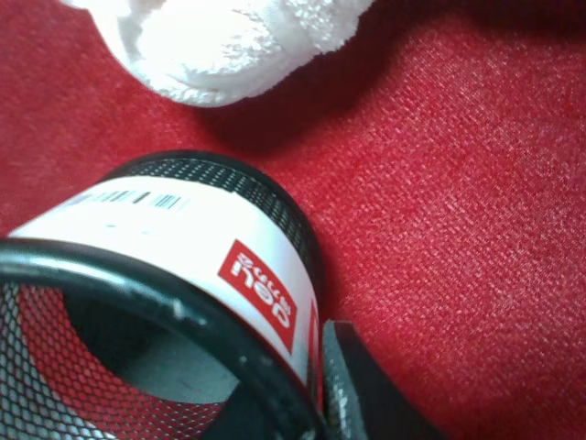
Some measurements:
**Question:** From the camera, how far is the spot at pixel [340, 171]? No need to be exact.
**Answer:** 20cm

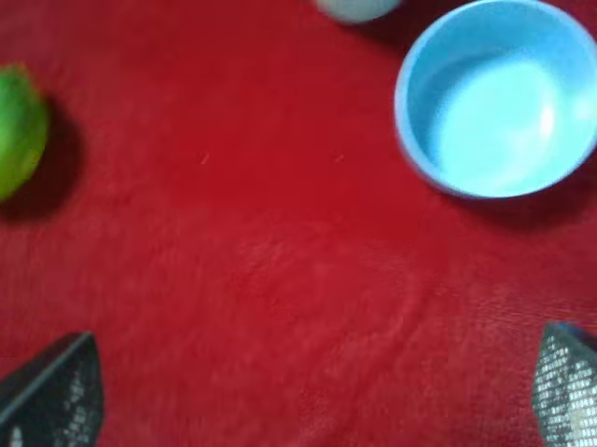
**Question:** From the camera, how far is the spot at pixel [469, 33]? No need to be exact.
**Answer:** 35cm

